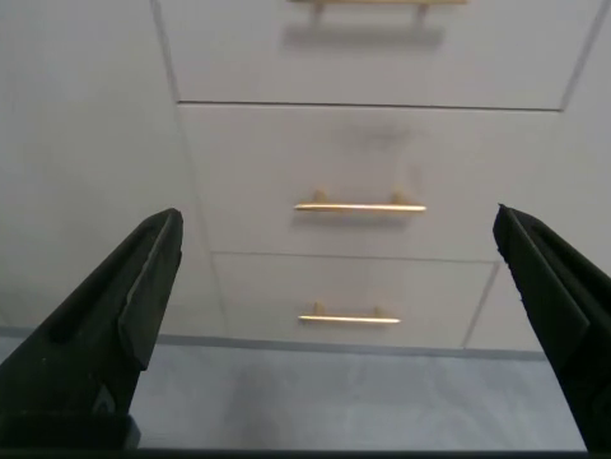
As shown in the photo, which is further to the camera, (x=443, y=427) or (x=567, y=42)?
(x=443, y=427)

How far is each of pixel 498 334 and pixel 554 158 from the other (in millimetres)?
412

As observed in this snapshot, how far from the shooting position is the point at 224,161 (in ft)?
1.73

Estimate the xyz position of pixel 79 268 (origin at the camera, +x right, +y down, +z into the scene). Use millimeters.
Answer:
(-372, 64, 686)

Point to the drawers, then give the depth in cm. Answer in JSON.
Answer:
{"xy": [364, 166], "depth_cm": 52.5}

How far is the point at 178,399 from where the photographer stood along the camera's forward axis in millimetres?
748

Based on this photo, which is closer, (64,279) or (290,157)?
(290,157)

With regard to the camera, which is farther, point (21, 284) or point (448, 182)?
point (21, 284)

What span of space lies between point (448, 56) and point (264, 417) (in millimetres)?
628

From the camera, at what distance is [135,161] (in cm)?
52.3

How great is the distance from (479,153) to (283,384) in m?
0.53

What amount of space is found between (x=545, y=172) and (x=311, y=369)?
0.52m

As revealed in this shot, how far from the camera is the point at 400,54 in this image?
1.393ft

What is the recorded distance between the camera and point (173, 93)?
18.19 inches

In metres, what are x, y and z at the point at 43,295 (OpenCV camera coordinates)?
(-0.471, 0.118, 0.749)

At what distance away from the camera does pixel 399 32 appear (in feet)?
1.34

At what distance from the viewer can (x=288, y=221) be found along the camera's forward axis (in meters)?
0.59

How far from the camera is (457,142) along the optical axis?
495 mm
